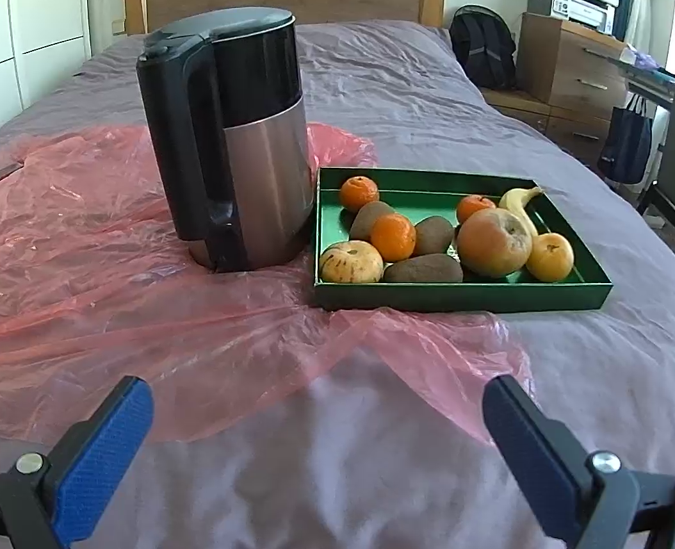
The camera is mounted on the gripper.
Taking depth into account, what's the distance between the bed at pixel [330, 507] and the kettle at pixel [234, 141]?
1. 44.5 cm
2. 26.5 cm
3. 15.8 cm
2
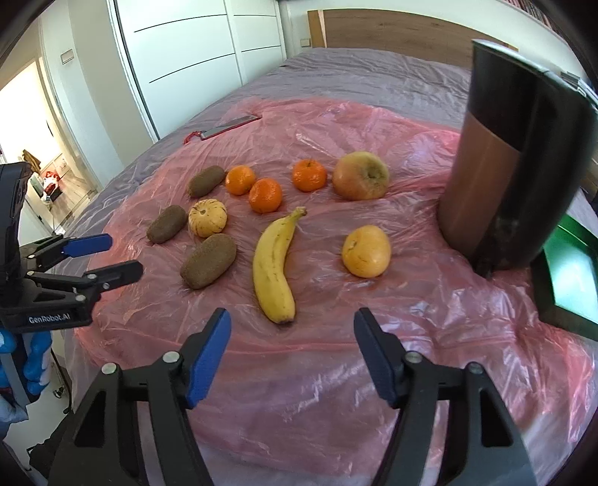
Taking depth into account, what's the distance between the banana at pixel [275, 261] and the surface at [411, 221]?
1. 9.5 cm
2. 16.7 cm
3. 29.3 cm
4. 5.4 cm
2
